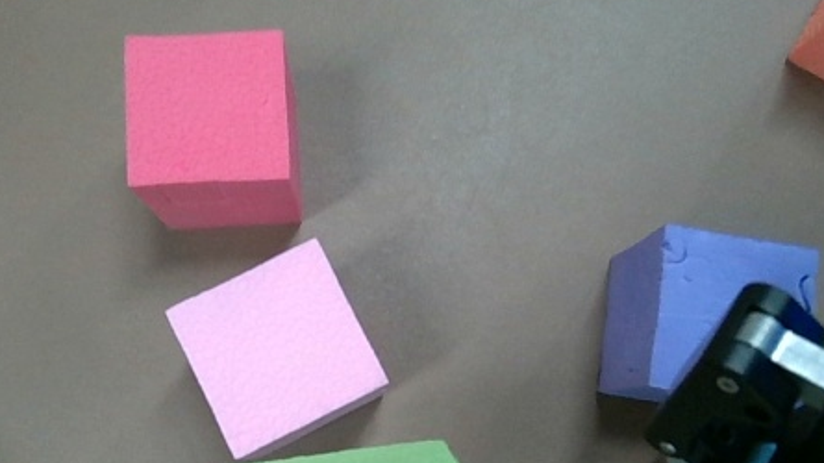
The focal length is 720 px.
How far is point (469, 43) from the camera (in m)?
0.34
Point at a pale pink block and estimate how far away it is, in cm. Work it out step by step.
Position in the image: (282, 356)
Edge pixels: (241, 275), (315, 426)
Span in pixels = sqrt((315 - 241)**2 + (426 - 275)**2) = 168 px
Real span ~ 6.0 cm
Distance = focal length * real span / span in pixels = 720 * 6.0 / 168 = 25.7 cm
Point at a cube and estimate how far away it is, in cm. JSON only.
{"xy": [676, 282], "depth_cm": 26.4}
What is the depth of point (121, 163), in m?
0.33
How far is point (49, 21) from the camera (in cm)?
33.4
